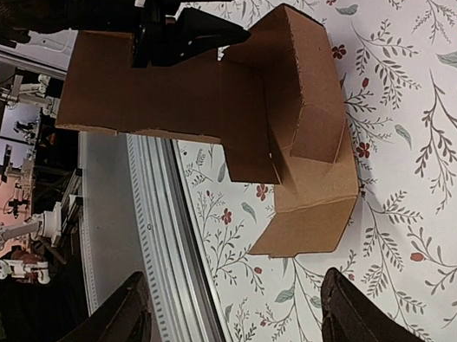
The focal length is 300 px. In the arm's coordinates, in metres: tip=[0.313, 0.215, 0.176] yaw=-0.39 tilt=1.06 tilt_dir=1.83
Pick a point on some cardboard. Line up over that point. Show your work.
Cardboard: at (267, 101)
Going straight down, the gripper lands at: (390, 245)
Offset right in the image ≈ -0.112 m
Offset up in the image ≈ 0.162 m
Image right, in the arm's axes = (cos(yaw), sin(yaw)) = (cos(-0.39), sin(-0.39)) = (0.925, -0.380)
Image up, in the arm's axes = (-sin(yaw), cos(yaw)) = (0.380, 0.925)
Move = offset right · image right + offset up · image up = -0.112 · (0.925, -0.380) + 0.162 · (0.380, 0.925) = (-0.042, 0.192) m
New position = tip + move = (0.313, 0.215) + (-0.042, 0.192) = (0.271, 0.407) m
Length of the move = √((-0.042)² + 0.192²) = 0.197 m
Lined up to begin with (within 0.02 m)? 0.197 ≥ 0.02, so no
